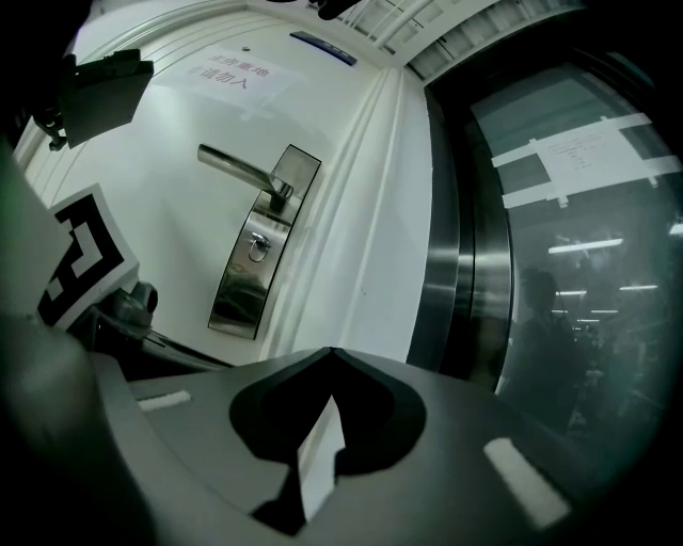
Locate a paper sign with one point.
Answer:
(227, 77)

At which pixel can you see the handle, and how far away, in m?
(237, 167), 0.152 m

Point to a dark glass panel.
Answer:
(576, 268)

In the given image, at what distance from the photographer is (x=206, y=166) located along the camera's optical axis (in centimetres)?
18.3

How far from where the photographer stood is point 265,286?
0.701 feet

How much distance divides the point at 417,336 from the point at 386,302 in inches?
5.56

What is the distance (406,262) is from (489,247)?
270 millimetres

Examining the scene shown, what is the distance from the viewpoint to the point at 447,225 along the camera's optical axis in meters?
0.38

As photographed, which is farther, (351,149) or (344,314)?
(351,149)

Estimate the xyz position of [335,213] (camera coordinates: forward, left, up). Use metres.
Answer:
(0.248, 0.007, 0.088)

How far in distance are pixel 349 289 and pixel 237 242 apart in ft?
0.57

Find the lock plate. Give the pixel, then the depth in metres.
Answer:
(261, 251), 0.213 metres

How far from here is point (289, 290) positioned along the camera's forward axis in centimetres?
21.3

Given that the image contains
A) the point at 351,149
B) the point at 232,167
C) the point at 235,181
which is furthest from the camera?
the point at 351,149

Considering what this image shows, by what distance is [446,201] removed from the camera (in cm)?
40.1

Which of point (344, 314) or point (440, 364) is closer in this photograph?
point (344, 314)

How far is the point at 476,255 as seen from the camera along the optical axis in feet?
1.18

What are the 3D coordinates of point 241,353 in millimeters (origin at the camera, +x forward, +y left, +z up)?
(198, 143, -123)

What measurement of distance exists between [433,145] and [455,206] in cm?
32.4

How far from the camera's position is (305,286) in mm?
219

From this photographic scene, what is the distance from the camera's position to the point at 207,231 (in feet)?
0.61
